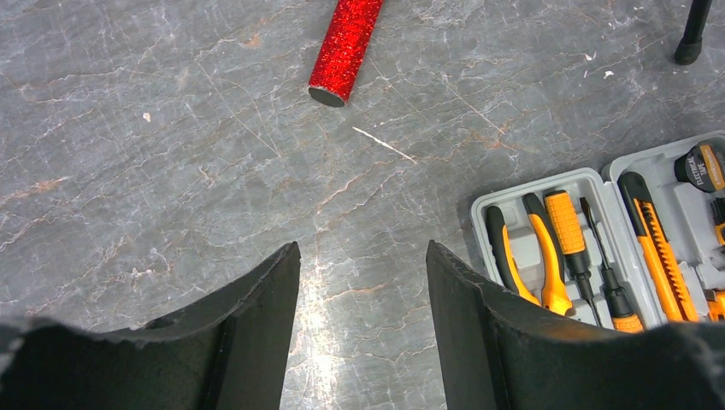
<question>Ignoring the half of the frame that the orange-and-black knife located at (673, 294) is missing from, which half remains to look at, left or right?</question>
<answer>right</answer>
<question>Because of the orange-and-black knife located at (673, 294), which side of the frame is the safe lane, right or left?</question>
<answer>left</answer>
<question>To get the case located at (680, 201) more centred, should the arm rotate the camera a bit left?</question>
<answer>no</answer>
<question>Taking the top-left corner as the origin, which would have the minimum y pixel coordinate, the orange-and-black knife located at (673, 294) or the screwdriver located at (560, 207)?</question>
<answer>the screwdriver</answer>
